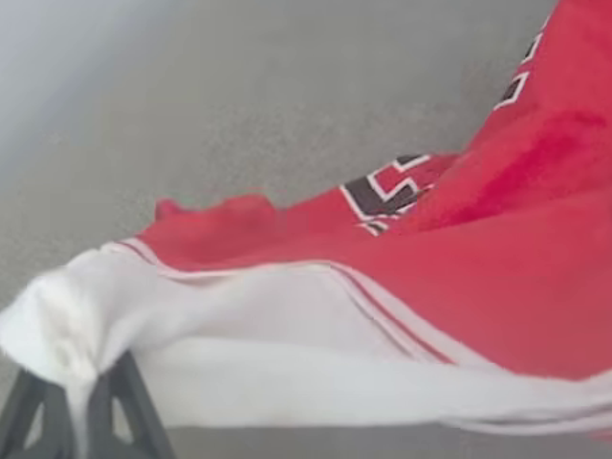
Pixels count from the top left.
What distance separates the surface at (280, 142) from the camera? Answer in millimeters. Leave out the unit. 451
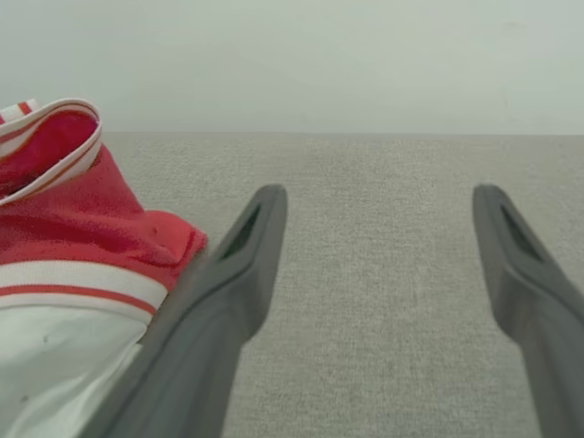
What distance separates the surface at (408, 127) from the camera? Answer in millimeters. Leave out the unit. 619
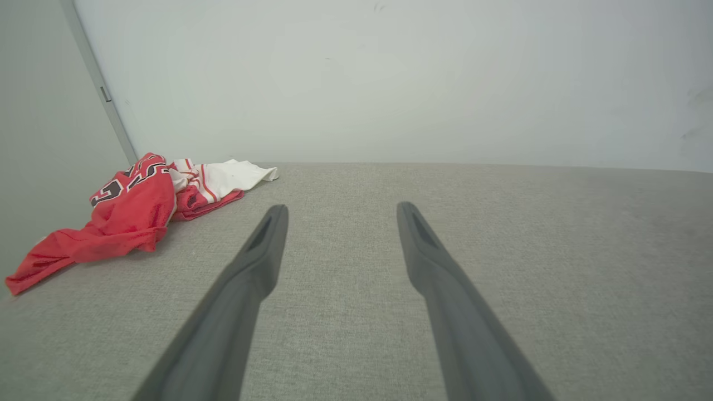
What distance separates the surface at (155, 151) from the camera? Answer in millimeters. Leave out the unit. 735
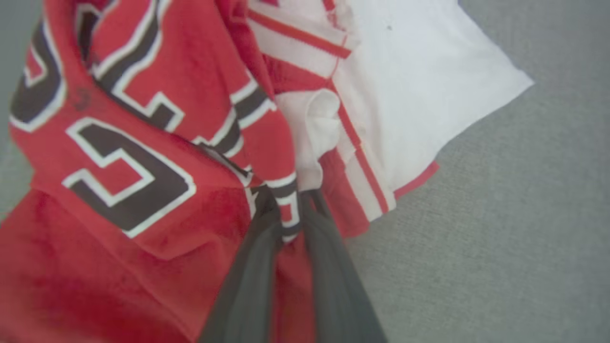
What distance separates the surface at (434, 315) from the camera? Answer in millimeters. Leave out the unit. 119
